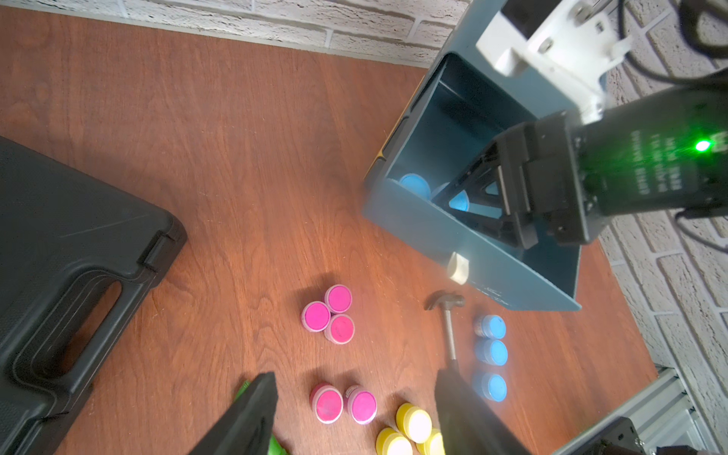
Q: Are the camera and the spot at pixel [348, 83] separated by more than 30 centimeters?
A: yep
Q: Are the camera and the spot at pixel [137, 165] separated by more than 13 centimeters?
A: yep
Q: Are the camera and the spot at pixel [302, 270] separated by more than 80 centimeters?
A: nope
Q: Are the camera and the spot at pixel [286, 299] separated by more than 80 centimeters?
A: nope
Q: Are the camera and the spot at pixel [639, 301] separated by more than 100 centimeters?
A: nope
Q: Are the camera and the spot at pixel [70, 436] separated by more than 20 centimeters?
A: yep
